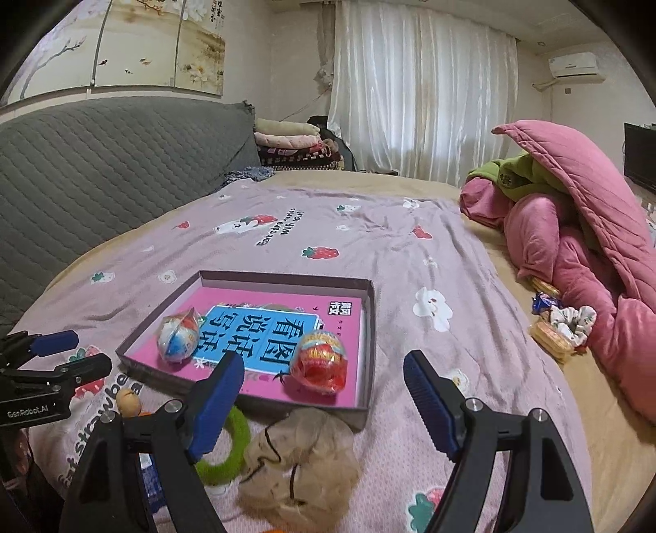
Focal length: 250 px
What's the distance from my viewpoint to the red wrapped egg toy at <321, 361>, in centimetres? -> About 21.5 cm
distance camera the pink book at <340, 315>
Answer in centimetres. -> About 34.6 cm
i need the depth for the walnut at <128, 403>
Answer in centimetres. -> About 18.4 cm
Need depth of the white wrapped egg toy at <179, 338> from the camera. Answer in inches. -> About 9.5 in
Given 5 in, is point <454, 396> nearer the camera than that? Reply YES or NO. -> YES
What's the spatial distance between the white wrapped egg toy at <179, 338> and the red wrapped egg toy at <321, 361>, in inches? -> About 6.4 in
